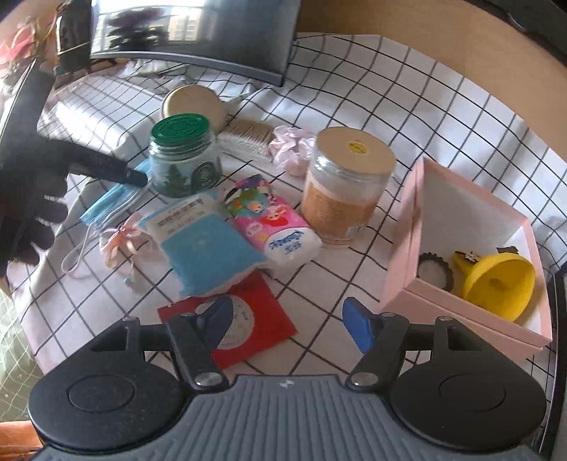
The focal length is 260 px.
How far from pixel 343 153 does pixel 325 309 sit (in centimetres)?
13.3

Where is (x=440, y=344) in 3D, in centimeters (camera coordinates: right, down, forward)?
(4.7, 3.3, 6.6)

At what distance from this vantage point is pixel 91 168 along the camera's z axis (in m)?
0.187

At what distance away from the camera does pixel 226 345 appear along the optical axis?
0.186 metres

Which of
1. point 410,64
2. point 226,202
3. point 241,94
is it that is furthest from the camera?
point 241,94

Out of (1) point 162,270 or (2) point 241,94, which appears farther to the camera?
(2) point 241,94

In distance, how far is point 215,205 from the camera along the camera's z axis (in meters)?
0.232

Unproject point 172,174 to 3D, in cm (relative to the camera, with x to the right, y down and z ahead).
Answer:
(-11.4, -6.4, 24.2)

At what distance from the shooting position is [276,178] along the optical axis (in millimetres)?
322

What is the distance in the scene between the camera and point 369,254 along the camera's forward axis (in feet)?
0.868

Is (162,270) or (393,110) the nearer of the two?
(162,270)

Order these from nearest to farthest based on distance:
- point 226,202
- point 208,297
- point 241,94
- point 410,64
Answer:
point 208,297
point 226,202
point 410,64
point 241,94

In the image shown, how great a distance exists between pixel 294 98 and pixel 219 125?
13.0 centimetres

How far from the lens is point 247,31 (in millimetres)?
285

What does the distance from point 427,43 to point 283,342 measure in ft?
1.415

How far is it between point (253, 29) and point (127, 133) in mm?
232

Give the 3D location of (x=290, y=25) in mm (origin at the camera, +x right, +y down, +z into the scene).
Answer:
(5, -267, 252)

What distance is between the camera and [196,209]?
0.216m

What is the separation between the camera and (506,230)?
27.8 centimetres

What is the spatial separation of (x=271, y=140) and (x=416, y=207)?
0.676 feet

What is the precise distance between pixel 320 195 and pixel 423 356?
0.555 feet

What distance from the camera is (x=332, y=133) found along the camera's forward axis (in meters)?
0.220

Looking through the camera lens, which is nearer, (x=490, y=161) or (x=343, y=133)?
(x=343, y=133)
